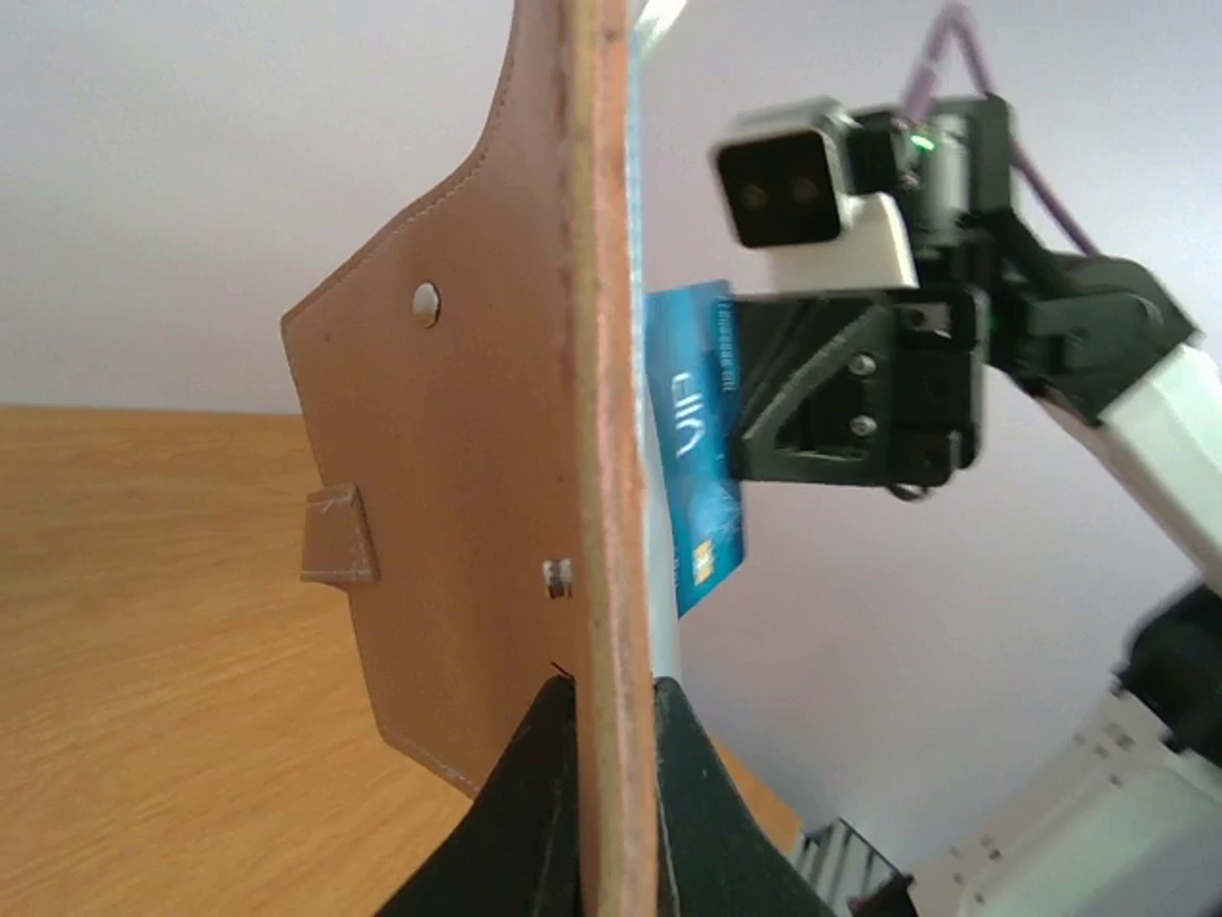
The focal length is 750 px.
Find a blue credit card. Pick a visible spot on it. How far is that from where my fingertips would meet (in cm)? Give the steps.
Where the fingertips would meet: at (610, 717), depth ≈ 9.5 cm
Blue credit card: at (690, 319), depth ≈ 19.5 cm
Ahead = object depth − fingertip depth = 19.5 − 9.5 = 10.0 cm
Right of the fingertips ≈ 2.2 cm
Down from the fingertips ≈ -6.8 cm
Total distance = √(ahead² + right² + down²) = √(10.0² + 2.2² + (-6.8)²) = 12.3 cm
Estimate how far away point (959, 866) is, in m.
0.471
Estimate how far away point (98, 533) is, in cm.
54.3
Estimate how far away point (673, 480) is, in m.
0.191
